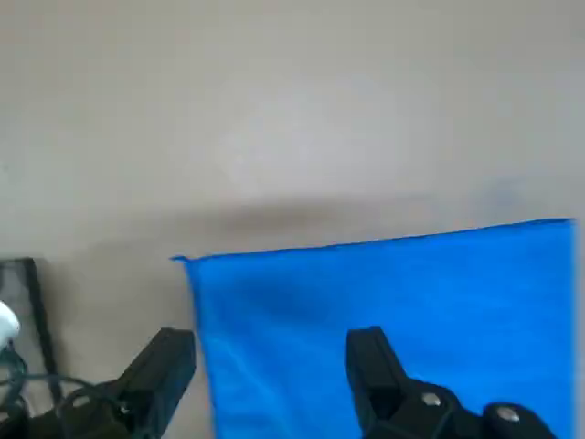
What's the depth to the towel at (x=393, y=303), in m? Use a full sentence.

In this image, the depth of the towel at (x=393, y=303) is roughly 0.344 meters.

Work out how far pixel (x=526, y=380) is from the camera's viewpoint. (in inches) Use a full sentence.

The depth of pixel (x=526, y=380) is 14.0 inches.

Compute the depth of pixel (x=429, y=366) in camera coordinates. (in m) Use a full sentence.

Relative to the camera, pixel (x=429, y=366) sits at a depth of 0.352 meters.

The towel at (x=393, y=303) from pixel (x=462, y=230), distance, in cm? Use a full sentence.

The straight-line distance between the towel at (x=393, y=303) and pixel (x=462, y=230) is 9.7 centimeters.

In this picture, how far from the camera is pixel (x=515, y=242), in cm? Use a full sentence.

Pixel (x=515, y=242) lies at roughly 33.9 centimeters from the camera.

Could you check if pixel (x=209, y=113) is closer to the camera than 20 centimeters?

no

